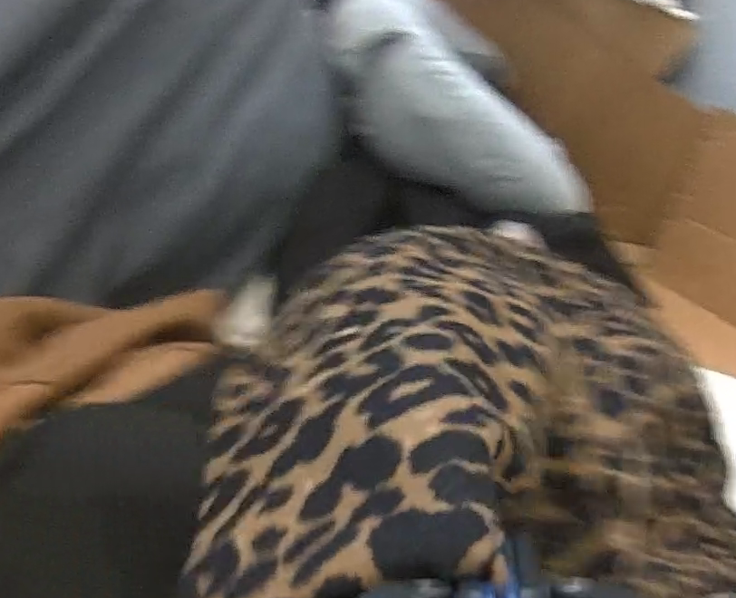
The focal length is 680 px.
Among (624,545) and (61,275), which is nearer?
(624,545)

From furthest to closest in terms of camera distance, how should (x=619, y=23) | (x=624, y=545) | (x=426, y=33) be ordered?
(x=619, y=23), (x=426, y=33), (x=624, y=545)

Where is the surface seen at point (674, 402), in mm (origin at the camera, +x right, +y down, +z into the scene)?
(163, 53, 329)

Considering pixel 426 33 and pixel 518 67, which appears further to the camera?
pixel 518 67

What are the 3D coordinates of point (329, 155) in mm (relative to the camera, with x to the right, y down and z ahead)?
(-28, -99, 457)

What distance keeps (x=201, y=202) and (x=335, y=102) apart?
13.0cm

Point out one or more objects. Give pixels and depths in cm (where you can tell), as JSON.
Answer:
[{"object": "grey pillow", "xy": [25, 31], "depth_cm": 27.9}, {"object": "rust-brown cloth", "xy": [7, 357], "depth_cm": 28.9}, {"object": "black cloth", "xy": [62, 529]}, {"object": "leopard-print garment", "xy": [442, 411]}]

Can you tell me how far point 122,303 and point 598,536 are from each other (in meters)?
0.283

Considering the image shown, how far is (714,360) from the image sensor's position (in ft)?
1.988

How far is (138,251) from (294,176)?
0.116 m

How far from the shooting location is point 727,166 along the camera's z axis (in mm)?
611

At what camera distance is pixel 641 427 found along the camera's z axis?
295 millimetres

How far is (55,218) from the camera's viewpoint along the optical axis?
325 mm

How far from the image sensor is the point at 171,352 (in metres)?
0.337

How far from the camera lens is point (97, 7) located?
30.6 centimetres

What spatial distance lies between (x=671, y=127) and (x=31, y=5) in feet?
1.894

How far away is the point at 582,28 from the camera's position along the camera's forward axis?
568mm

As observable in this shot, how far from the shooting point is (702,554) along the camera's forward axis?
308 millimetres
